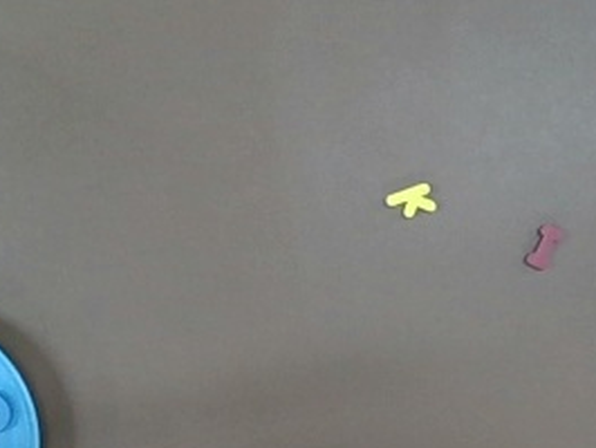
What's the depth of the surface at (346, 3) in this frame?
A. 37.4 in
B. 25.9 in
B. 25.9 in
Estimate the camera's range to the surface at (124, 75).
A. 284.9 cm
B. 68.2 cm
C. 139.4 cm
B. 68.2 cm
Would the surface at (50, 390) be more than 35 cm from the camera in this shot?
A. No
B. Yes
B. Yes
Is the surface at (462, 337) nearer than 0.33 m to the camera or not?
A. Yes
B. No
B. No
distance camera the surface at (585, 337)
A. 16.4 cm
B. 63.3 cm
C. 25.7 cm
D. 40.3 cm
B. 63.3 cm
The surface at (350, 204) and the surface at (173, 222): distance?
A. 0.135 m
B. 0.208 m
A. 0.135 m
